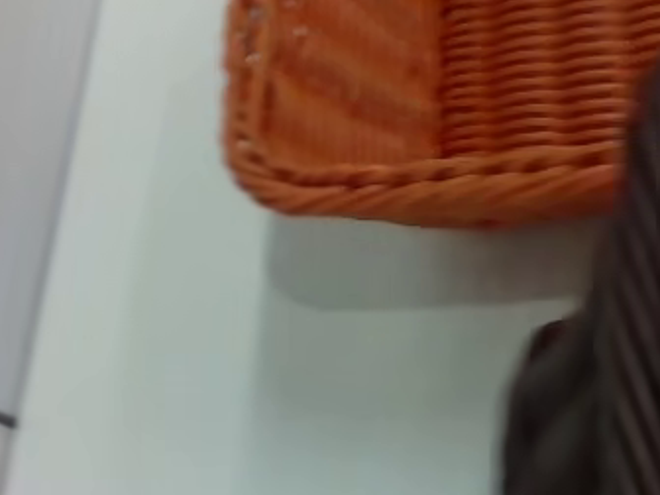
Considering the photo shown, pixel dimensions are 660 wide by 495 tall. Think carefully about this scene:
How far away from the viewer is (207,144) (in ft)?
1.56

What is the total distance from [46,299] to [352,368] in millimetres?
161

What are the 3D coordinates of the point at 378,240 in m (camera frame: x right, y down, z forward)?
(0.017, -0.002, 0.417)

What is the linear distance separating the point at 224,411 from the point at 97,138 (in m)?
0.15

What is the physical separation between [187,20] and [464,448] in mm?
233

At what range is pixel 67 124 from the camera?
521mm

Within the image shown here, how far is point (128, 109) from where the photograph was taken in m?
0.51

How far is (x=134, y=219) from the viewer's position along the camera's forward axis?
485 mm

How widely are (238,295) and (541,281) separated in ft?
0.38

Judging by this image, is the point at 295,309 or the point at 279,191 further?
the point at 295,309

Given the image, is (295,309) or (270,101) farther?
(295,309)

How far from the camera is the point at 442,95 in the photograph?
1.348 feet

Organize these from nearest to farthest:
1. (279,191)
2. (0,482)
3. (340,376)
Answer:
(279,191) < (340,376) < (0,482)

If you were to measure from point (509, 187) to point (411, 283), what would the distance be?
4.21 inches

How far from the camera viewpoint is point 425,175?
1.029 feet

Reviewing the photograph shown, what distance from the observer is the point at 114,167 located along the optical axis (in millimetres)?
501

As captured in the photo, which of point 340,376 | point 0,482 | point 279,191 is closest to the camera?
point 279,191

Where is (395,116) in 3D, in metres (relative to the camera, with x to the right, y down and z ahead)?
(0.021, -0.043, 0.394)

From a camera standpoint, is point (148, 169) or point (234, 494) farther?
point (148, 169)

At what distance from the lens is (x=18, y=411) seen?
19.29 inches

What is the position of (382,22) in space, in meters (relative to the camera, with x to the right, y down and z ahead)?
(0.017, -0.074, 0.399)

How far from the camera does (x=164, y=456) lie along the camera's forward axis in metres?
0.43

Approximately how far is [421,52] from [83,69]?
7.18 inches
